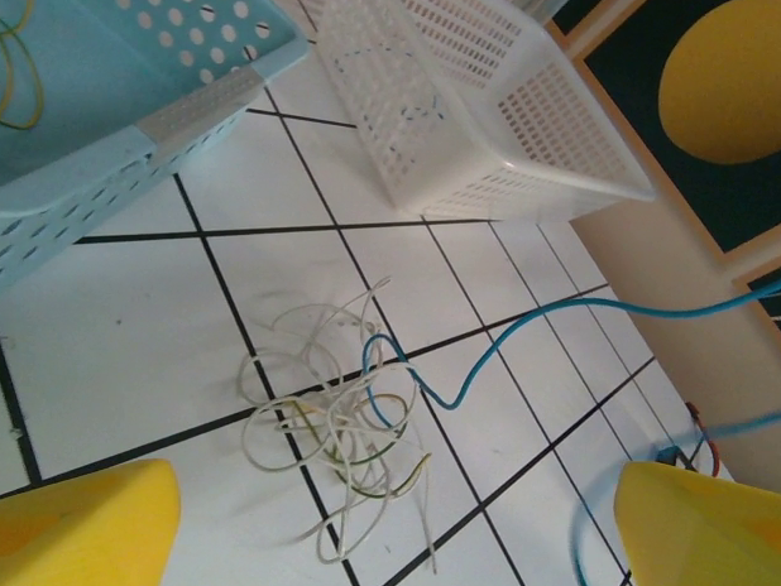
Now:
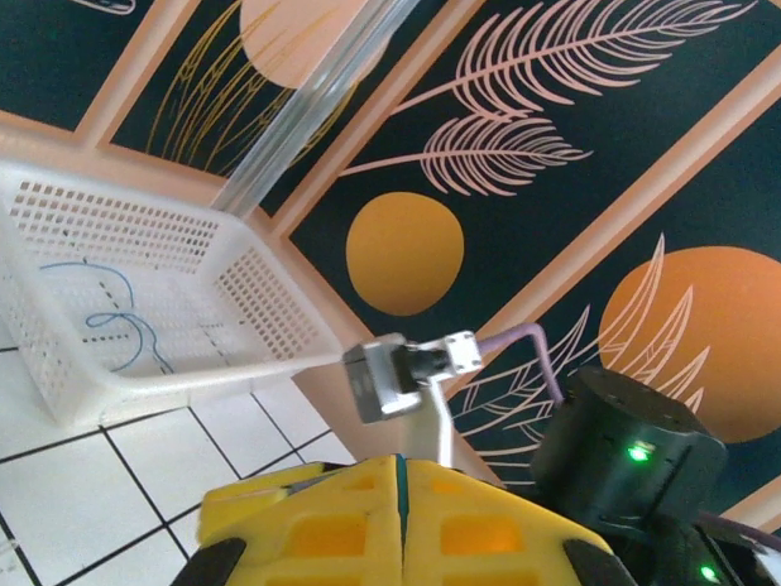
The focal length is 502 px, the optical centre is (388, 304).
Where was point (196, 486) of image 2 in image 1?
[505, 303]
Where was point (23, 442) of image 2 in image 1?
[368, 214]
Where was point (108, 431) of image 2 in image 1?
[429, 225]
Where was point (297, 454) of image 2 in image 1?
[582, 298]
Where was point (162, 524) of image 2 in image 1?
[482, 327]
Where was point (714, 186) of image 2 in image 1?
out of view
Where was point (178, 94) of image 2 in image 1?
out of view
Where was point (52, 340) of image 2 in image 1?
[411, 104]
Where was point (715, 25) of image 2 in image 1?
out of view
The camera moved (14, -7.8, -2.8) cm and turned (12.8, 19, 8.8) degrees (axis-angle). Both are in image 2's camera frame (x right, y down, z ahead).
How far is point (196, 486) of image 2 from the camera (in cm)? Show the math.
Same point in image 1: (505, 303)
Lens distortion: small
Corrected for the turn = (505, 303) rotated by (-12.8, -19, -8.8) degrees = (344, 411)
Parallax in x = 344 - 196 = 148 px
Pixels from centre = 344 - 388 = -44 px
Depth = (focal length * move right - pixels from centre * move ahead) / parallax = (502 * 14 - (-44) * (-2.8)) / 148 = (7028 - 123.2) / 148 = 6904.8 / 148 = 46.7 cm
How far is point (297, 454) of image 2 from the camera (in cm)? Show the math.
Same point in image 1: (582, 298)
Lens distortion: small
Corrected for the turn = (582, 298) rotated by (-12.8, -19, -8.8) degrees = (414, 393)
Parallax in x = 414 - 297 = 117 px
Pixels from centre = 414 - 388 = 26 px
Depth = (focal length * move right - pixels from centre * move ahead) / parallax = (502 * 14 - 26 * (-2.8)) / 117 = (7028 - (-72.8)) / 117 = 7100.8 / 117 = 60.7 cm
